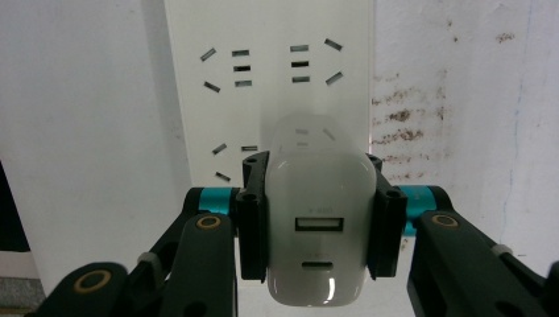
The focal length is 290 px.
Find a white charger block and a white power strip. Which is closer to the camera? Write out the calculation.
White charger block: at (321, 175), depth ≈ 7.7 cm
White power strip: at (270, 56), depth ≈ 12.2 cm
Comparison: 7.7 < 12.2
Closer: white charger block
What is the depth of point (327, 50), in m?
0.120
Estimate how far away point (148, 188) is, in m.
0.174
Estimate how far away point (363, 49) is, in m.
0.119
